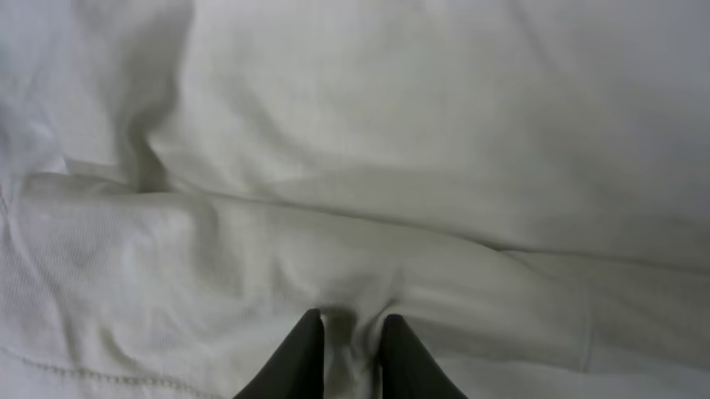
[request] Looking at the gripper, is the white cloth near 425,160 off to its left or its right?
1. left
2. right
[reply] 2
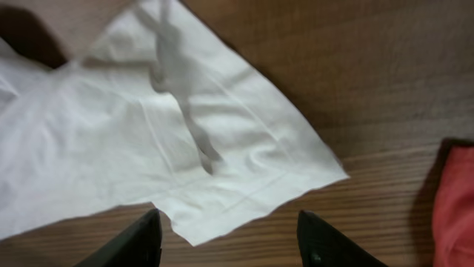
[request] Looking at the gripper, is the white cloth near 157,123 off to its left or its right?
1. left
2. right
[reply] 1
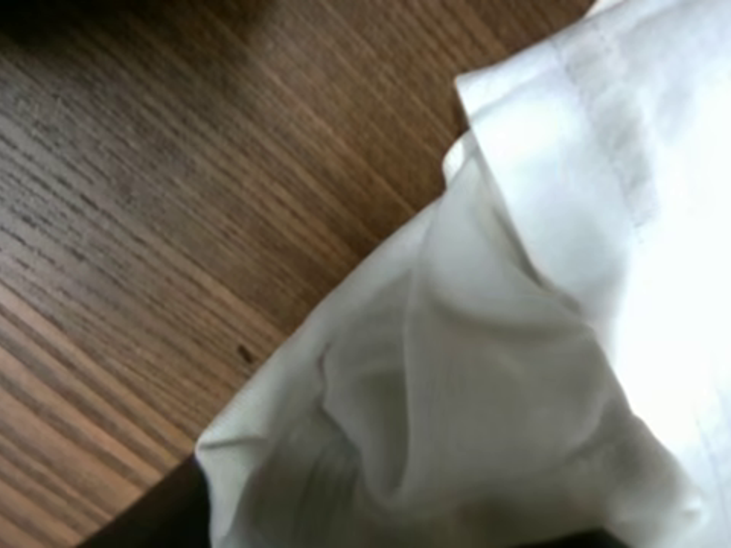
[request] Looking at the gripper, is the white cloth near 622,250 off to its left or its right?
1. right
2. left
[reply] 1
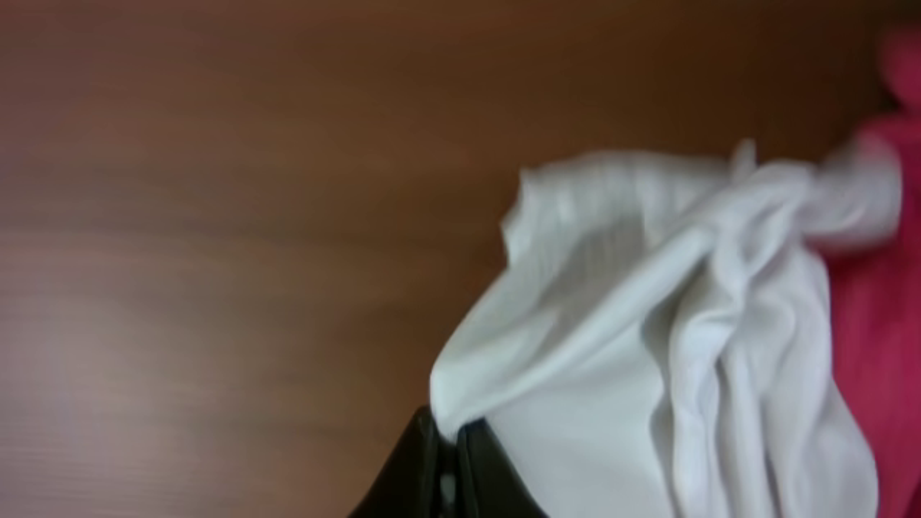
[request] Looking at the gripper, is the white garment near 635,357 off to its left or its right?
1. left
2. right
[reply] 2
